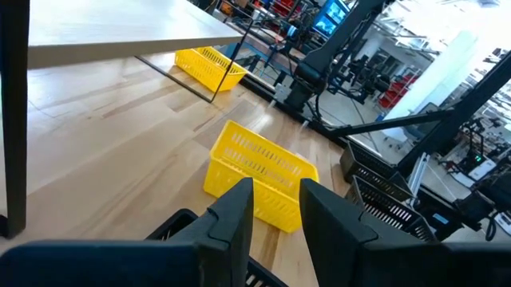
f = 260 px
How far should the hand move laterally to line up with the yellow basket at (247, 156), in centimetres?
2.6 centimetres to the left, approximately.
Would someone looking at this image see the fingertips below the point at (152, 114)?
Yes.
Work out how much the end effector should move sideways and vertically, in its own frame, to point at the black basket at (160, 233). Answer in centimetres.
Move 8.2 centimetres to the left and 7.2 centimetres down.
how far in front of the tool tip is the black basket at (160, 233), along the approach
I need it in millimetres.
61 millimetres or so.
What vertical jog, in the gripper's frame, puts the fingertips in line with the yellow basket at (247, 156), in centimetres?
Move the gripper 9.7 centimetres down.
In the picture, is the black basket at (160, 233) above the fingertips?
No.
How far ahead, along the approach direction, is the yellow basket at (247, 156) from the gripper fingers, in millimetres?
274 millimetres ahead.
